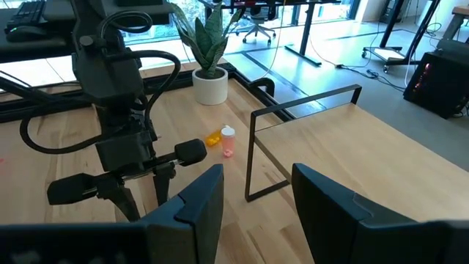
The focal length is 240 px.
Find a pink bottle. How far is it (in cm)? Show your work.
Position in the image: (229, 139)
Edges: (227, 125), (227, 157)
Apparent size = 157 - 125 = 32 px
Real size ≈ 6.8 cm
Distance from the camera = focal length * real size / apparent size = 240 * 6.8 / 32 = 51.0 cm
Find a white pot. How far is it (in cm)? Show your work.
Position in the image: (210, 89)
Edges: (193, 86), (227, 86)
Apparent size = 227 - 193 = 34 px
Real size ≈ 9.1 cm
Distance from the camera = focal length * real size / apparent size = 240 * 9.1 / 34 = 64.2 cm
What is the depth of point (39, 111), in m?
0.574
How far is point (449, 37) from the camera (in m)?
2.452
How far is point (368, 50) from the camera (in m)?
3.370
